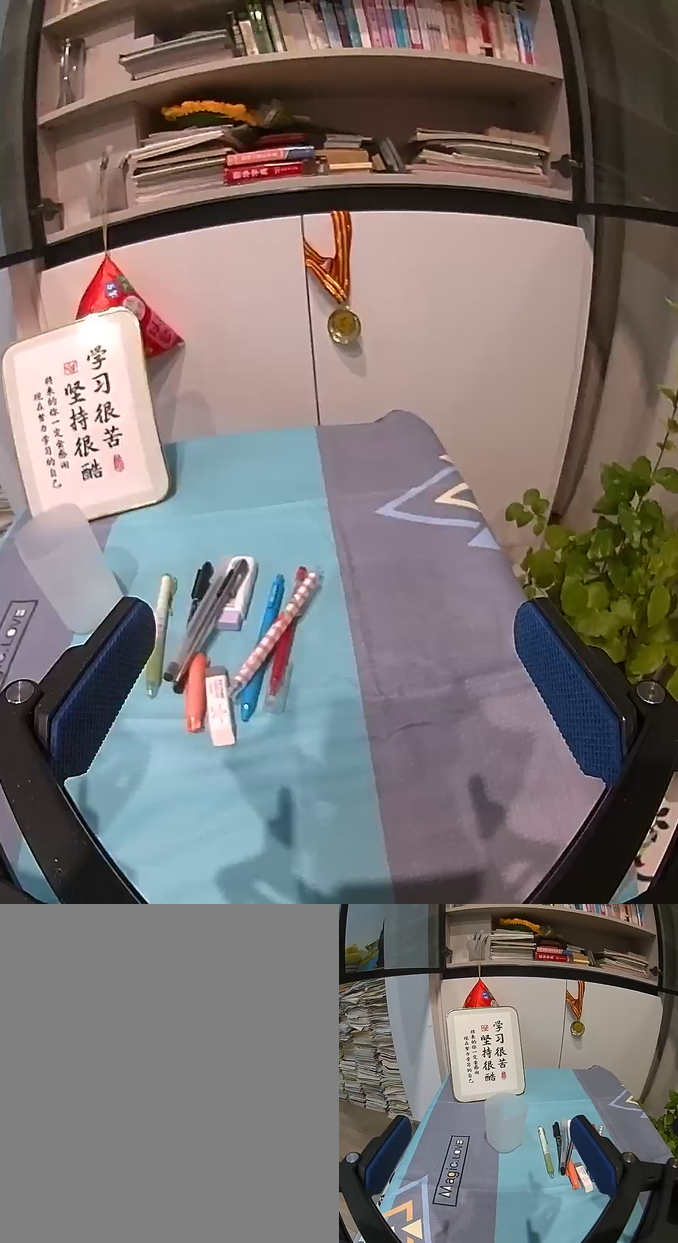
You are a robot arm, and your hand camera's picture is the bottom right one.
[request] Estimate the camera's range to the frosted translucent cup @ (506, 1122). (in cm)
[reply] 29.7 centimetres
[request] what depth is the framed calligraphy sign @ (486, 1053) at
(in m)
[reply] 0.482 metres
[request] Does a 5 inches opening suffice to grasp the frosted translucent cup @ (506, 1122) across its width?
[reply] Yes
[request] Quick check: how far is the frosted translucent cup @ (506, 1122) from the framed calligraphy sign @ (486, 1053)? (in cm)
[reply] 22.5 centimetres
